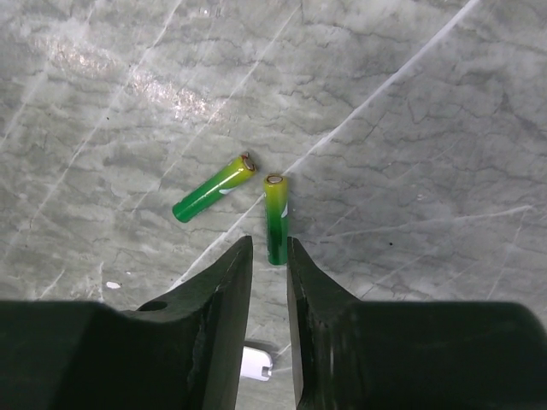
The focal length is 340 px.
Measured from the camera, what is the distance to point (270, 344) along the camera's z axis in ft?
0.664

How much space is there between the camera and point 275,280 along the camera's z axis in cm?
17.8

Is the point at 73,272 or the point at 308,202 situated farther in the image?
the point at 73,272

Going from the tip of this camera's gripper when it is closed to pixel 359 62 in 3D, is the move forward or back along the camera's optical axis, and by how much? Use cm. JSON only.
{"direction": "back", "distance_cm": 2.4}

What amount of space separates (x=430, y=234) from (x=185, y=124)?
0.397 feet

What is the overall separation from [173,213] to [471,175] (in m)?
0.131

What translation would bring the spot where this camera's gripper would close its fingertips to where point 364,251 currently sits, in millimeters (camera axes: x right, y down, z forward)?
(47, 5, 15)

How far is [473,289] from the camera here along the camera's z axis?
6.62 inches

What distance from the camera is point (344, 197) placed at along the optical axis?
0.151 meters

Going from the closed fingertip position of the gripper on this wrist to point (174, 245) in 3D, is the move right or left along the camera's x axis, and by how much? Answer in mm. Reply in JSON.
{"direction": "left", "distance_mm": 49}

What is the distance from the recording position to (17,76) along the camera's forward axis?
140 millimetres

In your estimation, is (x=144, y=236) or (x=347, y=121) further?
(x=144, y=236)

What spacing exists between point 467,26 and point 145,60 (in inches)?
4.72

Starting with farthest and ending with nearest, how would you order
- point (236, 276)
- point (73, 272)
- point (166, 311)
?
point (73, 272)
point (236, 276)
point (166, 311)

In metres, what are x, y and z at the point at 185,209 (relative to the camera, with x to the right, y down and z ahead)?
(-0.043, 0.003, 0.152)

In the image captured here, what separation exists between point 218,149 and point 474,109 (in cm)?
10.4

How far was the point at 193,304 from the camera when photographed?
76 mm

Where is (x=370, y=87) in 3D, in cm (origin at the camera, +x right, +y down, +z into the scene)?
(3.5, -4.4, 12.9)

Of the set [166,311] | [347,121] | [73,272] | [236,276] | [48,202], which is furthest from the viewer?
[73,272]

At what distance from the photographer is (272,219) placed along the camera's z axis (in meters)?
0.150

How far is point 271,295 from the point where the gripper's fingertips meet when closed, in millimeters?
46

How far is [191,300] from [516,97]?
0.442 ft

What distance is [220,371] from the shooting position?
9.2 cm

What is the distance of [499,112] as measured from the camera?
0.420ft

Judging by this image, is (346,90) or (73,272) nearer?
(346,90)

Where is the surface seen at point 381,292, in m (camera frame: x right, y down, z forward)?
(0.053, 0.047, 0.175)

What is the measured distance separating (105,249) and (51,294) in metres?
0.057
